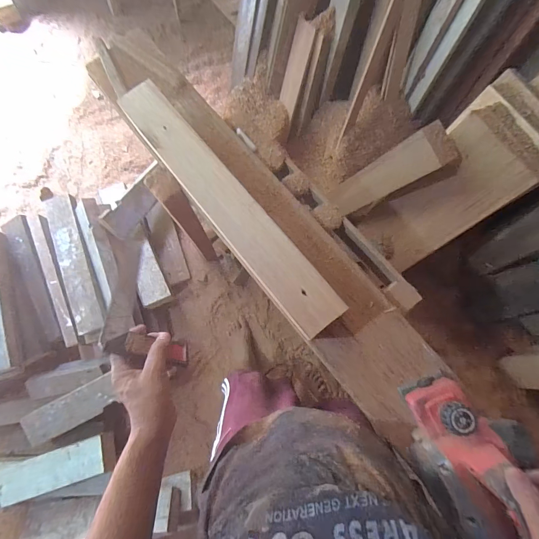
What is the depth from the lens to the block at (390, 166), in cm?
88.1
